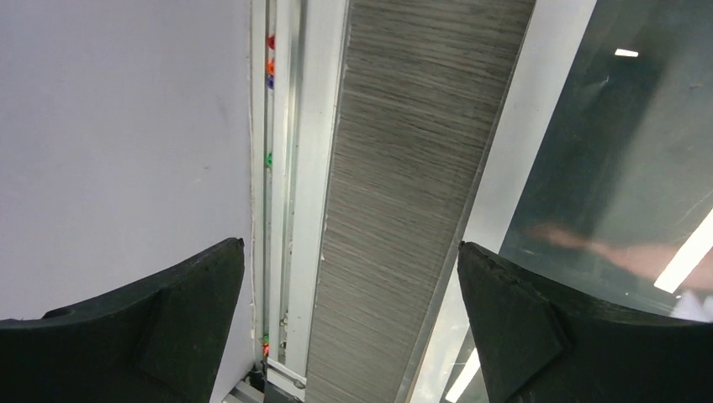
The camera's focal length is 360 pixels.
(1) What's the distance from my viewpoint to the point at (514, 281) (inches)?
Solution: 3.9 in
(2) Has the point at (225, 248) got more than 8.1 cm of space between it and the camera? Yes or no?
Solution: Yes
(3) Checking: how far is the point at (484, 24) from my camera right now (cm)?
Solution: 12.8 cm
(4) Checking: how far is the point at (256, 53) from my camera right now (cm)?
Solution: 22.6 cm
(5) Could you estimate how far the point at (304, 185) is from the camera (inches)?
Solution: 8.4 in
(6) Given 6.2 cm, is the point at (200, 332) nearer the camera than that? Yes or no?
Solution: No
